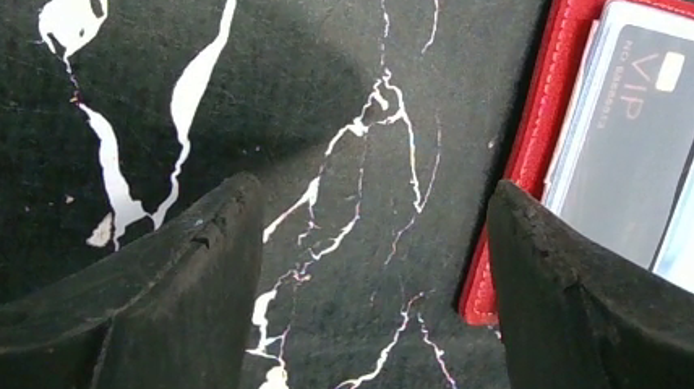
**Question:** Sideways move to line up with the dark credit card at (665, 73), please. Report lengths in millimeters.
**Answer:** right: 83 mm

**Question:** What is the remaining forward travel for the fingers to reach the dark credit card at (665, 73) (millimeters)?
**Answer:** 53 mm

